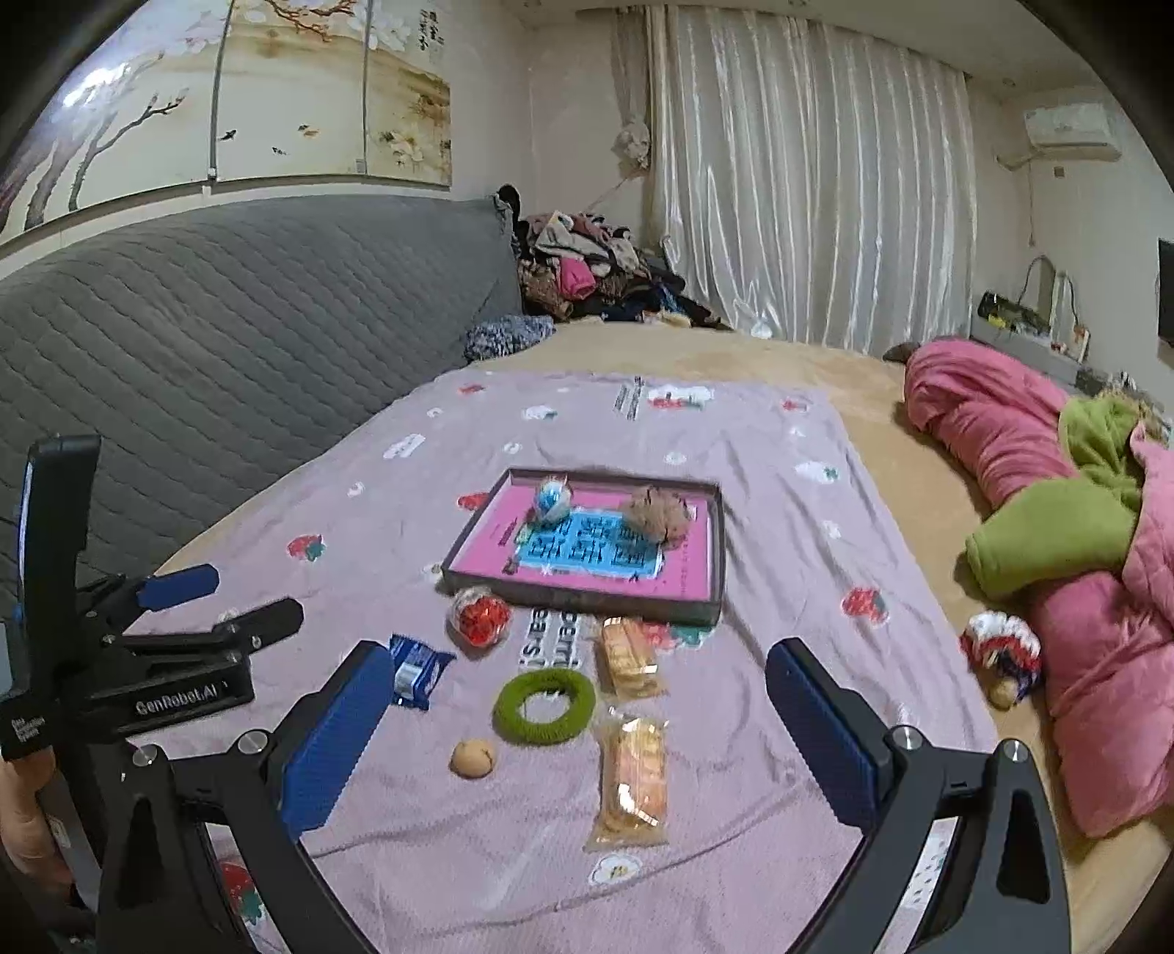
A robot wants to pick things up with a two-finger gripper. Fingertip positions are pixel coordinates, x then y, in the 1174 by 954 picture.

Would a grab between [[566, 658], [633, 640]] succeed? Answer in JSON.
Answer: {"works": false, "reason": "finger_hits_object"}

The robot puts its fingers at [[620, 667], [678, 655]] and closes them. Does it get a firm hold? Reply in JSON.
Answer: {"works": false, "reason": "finger_hits_object"}

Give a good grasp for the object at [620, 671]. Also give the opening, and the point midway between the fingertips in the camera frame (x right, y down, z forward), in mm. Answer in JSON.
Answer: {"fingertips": [[593, 666], [658, 649]], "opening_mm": 62, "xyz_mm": [39, 130, 389]}

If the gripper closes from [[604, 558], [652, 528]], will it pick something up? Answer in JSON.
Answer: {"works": false, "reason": "finger_hits_object"}

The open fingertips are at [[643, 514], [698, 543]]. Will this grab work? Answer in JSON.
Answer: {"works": false, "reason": "finger_hits_object"}

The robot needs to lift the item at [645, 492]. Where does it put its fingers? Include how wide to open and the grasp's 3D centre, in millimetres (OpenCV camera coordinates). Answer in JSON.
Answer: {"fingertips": [[614, 517], [671, 544]], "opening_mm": 86, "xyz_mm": [72, 21, 545]}

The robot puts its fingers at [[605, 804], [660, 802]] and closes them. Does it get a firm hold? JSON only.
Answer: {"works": false, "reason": "too_narrow"}

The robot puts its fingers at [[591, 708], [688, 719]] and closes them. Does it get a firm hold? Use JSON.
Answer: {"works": false, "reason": "slips"}

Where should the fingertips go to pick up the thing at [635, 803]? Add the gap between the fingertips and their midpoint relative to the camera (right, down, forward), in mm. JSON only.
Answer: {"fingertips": [[587, 768], [677, 771]], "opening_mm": 67, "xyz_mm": [37, 191, 295]}

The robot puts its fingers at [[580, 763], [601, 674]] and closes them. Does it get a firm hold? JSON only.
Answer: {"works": false, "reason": "slips"}

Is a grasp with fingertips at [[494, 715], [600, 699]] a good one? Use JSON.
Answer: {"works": true}

